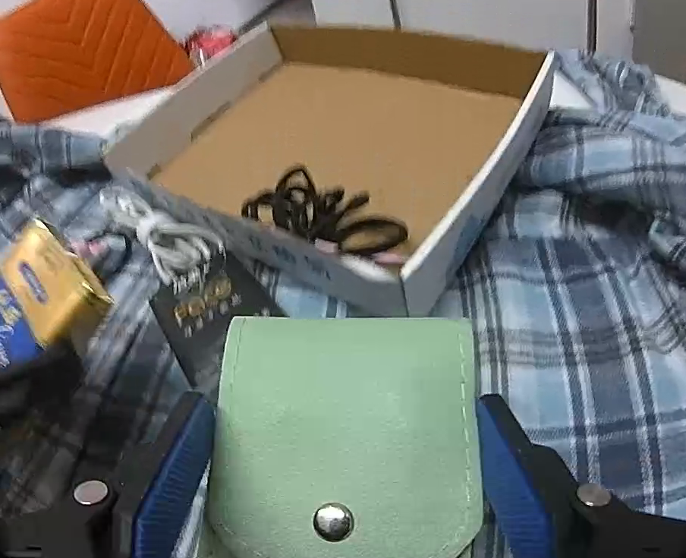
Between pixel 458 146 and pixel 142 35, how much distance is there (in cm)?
89.2

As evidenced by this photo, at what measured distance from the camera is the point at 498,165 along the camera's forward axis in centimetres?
19.5

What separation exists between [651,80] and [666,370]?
0.915ft

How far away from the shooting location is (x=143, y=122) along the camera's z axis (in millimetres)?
298

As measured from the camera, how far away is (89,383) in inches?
7.81

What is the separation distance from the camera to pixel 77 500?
69 mm

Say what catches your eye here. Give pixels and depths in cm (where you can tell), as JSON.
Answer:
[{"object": "open cardboard box", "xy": [498, 183], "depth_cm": 20.5}, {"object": "blue plaid shirt", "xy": [643, 342], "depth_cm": 16.2}, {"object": "white cable", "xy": [172, 244]}, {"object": "black packet", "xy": [210, 304], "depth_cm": 19.4}, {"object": "orange chair", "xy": [81, 39], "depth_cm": 76.0}]

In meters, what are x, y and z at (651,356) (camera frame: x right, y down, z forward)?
(0.125, 0.031, 0.157)

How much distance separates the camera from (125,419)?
7.30 inches

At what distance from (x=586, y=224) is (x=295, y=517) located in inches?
7.69

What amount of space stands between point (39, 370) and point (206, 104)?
0.27 m

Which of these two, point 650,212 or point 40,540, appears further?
point 650,212

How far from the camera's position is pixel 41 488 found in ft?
0.53

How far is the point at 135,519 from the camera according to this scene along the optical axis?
0.07m

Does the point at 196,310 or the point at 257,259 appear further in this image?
the point at 257,259

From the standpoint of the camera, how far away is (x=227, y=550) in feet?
0.32

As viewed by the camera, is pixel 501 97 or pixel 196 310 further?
pixel 501 97

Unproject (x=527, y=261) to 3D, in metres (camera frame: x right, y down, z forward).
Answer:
(0.085, -0.008, 0.204)
